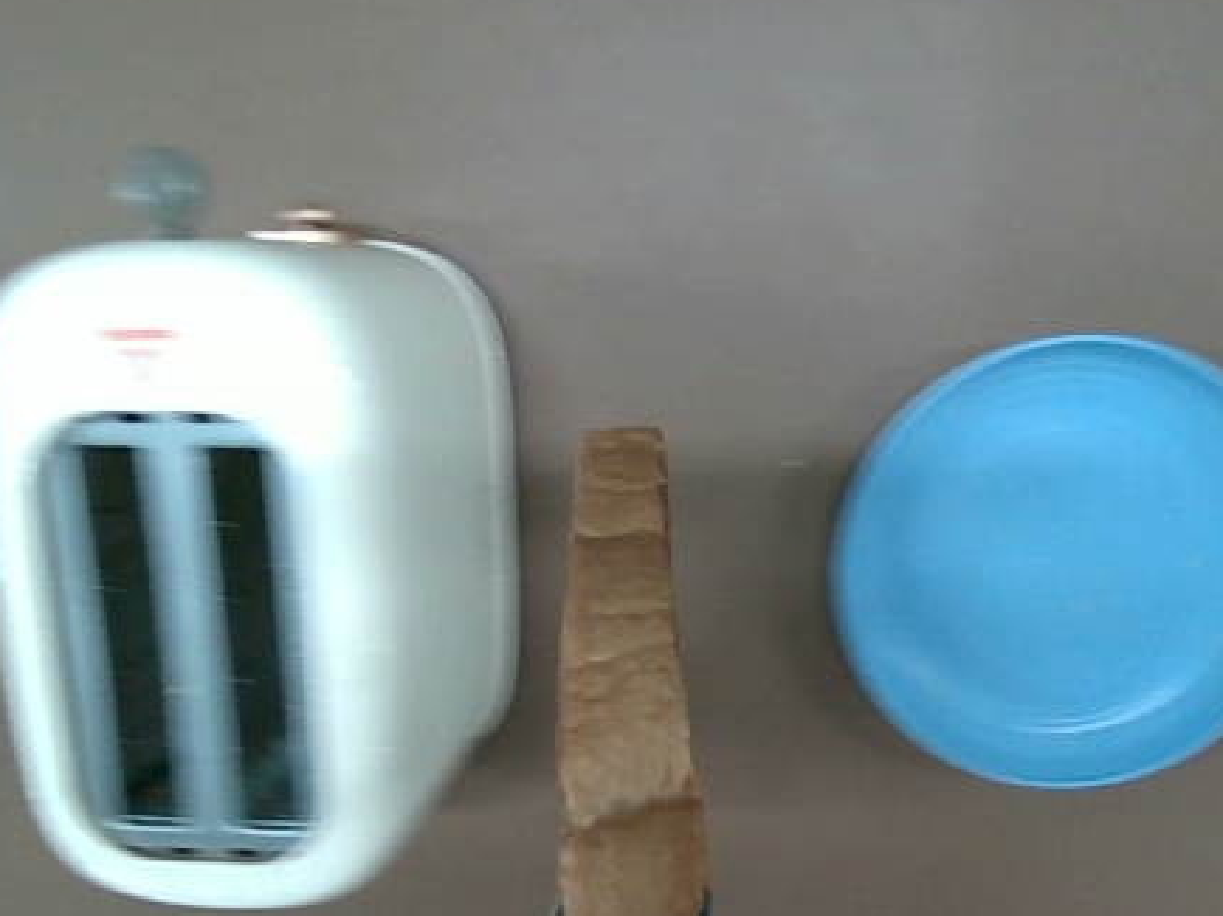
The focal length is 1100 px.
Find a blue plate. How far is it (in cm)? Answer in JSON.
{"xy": [1075, 570], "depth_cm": 48.0}
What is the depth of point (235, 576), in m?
0.355
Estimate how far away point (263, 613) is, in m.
0.365
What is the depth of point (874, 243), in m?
0.458
